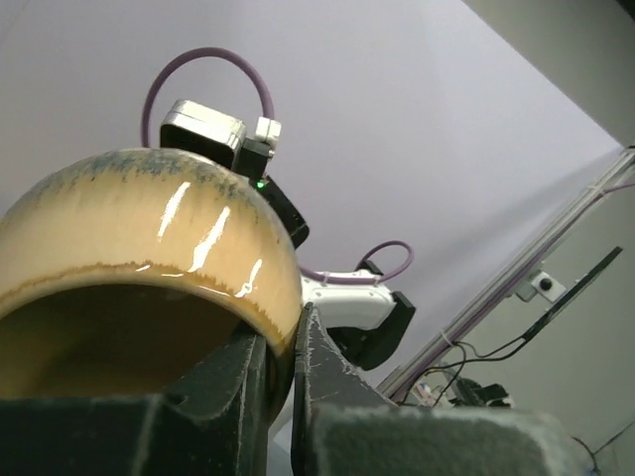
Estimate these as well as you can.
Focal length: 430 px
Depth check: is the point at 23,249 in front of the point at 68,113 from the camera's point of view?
Yes
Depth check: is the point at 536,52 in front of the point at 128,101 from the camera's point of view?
No
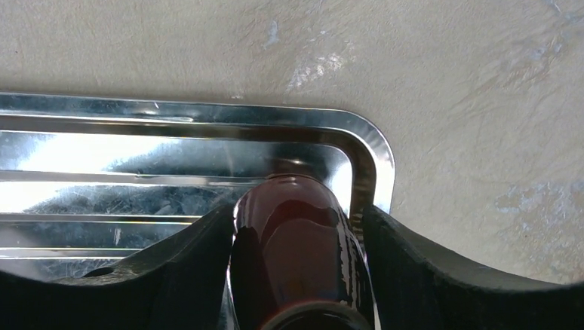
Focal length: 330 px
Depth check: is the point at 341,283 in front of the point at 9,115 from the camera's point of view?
Yes
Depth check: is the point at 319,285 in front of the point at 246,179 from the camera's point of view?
Yes
